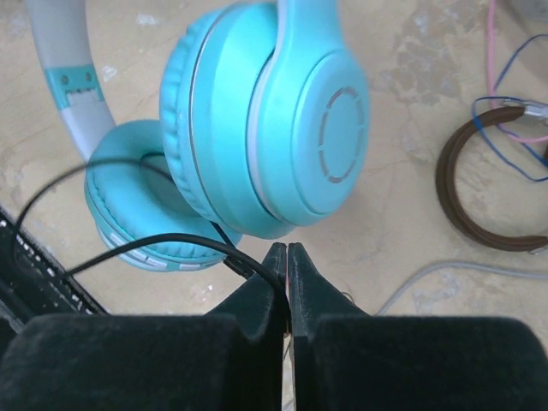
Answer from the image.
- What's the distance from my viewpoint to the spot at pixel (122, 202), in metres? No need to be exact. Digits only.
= 0.17
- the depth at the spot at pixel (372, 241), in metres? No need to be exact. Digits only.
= 0.40
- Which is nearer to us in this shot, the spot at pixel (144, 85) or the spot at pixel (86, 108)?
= spot at pixel (86, 108)
